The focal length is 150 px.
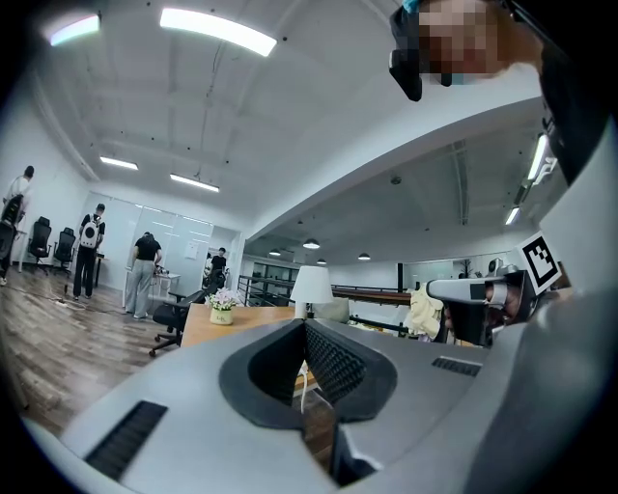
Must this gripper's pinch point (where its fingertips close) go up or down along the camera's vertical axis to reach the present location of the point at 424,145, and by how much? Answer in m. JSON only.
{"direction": "up", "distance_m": 0.907}

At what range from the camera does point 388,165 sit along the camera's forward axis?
1.191 m

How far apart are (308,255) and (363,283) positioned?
2.760 m

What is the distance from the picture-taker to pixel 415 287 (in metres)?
5.064

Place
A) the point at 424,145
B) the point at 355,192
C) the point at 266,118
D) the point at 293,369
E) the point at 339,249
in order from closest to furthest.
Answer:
the point at 293,369 → the point at 424,145 → the point at 266,118 → the point at 355,192 → the point at 339,249

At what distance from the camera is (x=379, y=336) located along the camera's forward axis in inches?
2.72

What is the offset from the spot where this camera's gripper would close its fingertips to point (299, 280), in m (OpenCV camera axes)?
(-0.046, 0.105, 0.574)

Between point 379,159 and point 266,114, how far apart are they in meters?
2.243

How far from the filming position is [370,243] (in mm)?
5764

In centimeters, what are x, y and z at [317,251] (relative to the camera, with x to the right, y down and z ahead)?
(43.0, 18.7, 661.7)

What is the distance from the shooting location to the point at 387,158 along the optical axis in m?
1.122

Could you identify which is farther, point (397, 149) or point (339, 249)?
point (339, 249)

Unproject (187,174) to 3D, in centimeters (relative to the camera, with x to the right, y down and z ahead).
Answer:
(-353.4, -216.3, 331.8)

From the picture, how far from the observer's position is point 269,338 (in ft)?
0.243

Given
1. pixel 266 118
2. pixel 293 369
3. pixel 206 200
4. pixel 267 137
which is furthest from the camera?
pixel 206 200

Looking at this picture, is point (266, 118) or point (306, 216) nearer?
point (266, 118)

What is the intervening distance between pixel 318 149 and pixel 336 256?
4917 millimetres

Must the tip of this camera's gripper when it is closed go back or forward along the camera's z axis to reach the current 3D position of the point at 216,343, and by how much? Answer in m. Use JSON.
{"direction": "back", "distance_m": 0.052}

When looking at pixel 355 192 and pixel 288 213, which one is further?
pixel 355 192

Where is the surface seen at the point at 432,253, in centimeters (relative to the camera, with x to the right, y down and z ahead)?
(441.7, 21.4, 426.8)

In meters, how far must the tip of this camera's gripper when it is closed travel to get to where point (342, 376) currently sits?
0.052

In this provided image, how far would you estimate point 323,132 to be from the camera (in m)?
2.005

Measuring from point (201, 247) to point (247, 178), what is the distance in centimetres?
236.3

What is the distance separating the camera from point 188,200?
342.0 cm

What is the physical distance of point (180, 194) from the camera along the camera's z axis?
3.259m

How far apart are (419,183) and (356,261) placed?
4.269 m

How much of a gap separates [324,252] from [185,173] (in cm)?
595.0
